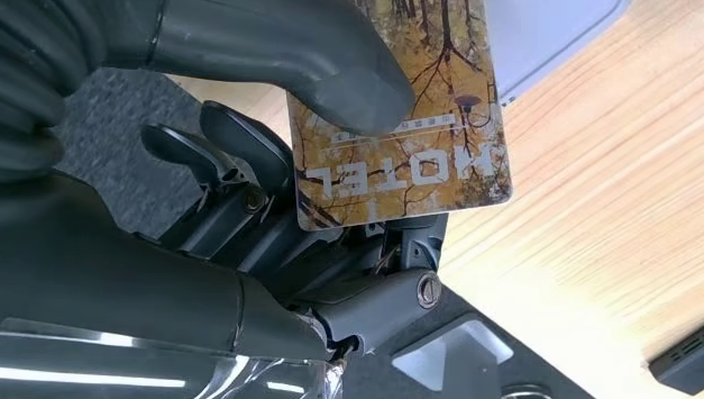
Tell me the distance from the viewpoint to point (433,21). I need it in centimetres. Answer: About 11.6 centimetres.
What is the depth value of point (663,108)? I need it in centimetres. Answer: About 20.1 centimetres.
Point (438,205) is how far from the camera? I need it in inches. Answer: About 4.9 inches.
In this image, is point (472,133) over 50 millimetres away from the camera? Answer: Yes.
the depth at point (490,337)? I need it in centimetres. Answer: About 149.5 centimetres.
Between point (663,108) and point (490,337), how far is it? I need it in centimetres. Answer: About 140.9 centimetres.
